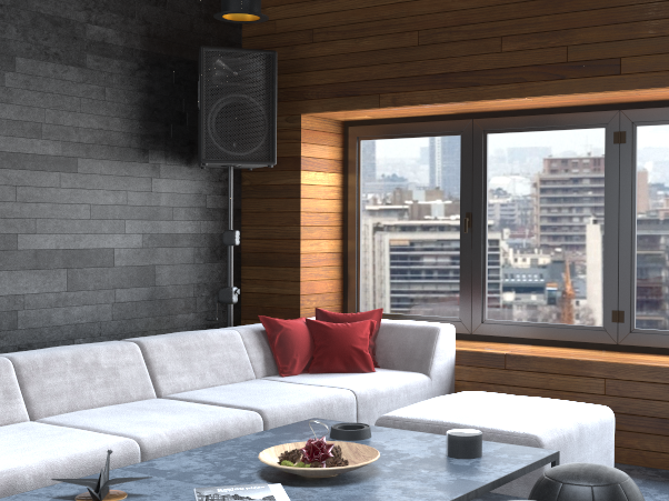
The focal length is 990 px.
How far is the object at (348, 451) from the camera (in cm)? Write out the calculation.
Opposite edges: (259, 459), (379, 457)
True size: about 39.5 cm
Size in the image = sqrt((379 - 259)^2 + (459 - 457)^2) = 120 px
Depth = focal length * true size / size in the image = 990 * 39.5 / 120 = 325.9 cm
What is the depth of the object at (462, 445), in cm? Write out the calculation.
Opposite edges: (447, 443), (482, 443)
True size: about 12.4 cm
Size in the image = 482 - 447 = 35 px
Depth = focal length * true size / size in the image = 990 * 12.4 / 35 = 350.7 cm
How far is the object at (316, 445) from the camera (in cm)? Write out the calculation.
Opposite edges: (314, 421), (314, 467)
True size: about 15.2 cm
Size in the image = 467 - 421 = 46 px
Depth = focal length * true size / size in the image = 990 * 15.2 / 46 = 327.1 cm
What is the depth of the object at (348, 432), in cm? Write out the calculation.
Opposite edges: (330, 432), (371, 432)
True size: about 15.8 cm
Size in the image = 371 - 330 = 41 px
Depth = focal length * true size / size in the image = 990 * 15.8 / 41 = 381.5 cm
